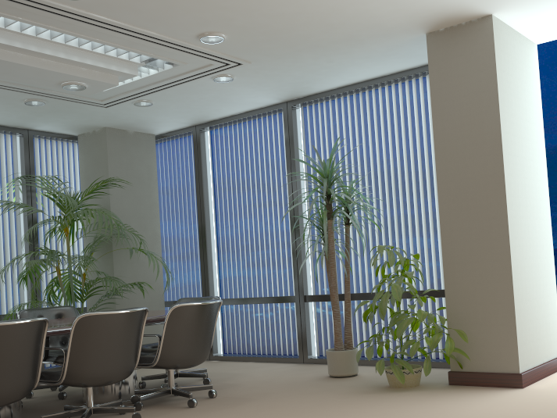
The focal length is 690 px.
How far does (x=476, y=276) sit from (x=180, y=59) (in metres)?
3.26

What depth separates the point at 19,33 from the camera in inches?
219

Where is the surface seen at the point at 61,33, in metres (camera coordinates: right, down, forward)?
(-1.72, -1.39, 5.64)

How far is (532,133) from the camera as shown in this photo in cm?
616

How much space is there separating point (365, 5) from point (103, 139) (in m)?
4.62

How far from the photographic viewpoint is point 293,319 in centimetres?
812

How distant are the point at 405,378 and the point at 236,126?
168 inches

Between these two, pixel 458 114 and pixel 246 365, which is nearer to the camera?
pixel 458 114

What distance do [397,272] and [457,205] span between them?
79 cm

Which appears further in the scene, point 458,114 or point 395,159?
point 395,159

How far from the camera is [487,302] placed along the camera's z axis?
5578 millimetres

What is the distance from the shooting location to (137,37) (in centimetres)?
574

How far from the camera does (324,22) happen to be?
5.64m

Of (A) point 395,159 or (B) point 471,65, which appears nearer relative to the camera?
(B) point 471,65

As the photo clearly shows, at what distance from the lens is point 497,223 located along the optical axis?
5551mm

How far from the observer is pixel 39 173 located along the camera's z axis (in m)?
8.93

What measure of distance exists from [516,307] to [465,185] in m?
1.09

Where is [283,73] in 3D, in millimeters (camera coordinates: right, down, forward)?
(50, -1351, 7000)

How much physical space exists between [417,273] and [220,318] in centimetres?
289

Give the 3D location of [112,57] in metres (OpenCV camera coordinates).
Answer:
(-1.46, -1.33, 6.23)

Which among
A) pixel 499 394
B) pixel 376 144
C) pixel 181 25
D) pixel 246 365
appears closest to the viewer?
pixel 499 394

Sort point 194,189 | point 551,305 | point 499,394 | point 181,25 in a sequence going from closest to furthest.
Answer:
point 499,394, point 181,25, point 551,305, point 194,189

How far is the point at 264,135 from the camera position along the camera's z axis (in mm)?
8506
